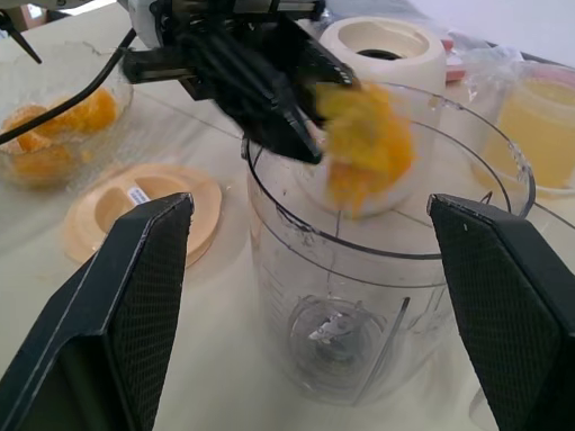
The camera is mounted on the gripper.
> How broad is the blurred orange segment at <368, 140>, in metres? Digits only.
0.033
